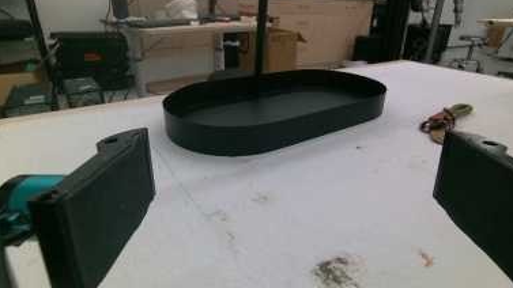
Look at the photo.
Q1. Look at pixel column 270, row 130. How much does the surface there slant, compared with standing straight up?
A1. 2°.

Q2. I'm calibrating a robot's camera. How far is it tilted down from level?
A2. 26°.

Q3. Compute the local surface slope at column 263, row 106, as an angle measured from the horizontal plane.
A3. 2°.

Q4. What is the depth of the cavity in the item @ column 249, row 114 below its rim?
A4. 3.0 centimeters.

